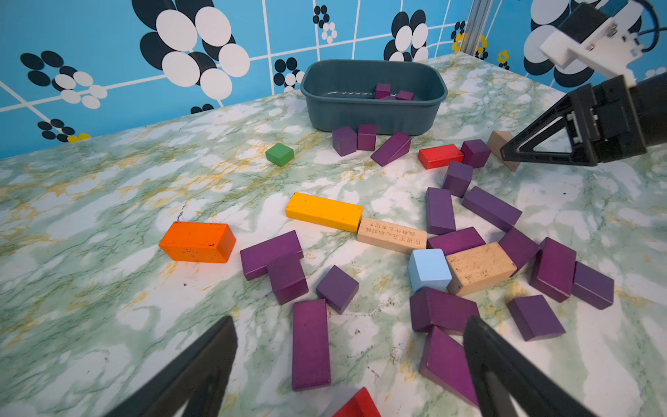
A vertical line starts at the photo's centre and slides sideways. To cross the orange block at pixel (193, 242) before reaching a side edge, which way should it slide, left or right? left
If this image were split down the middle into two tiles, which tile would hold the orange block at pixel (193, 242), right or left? left
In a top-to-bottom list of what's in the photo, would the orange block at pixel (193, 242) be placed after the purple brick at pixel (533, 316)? no
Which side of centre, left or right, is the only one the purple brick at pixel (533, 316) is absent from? left
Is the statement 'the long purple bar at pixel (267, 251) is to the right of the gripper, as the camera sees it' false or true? false
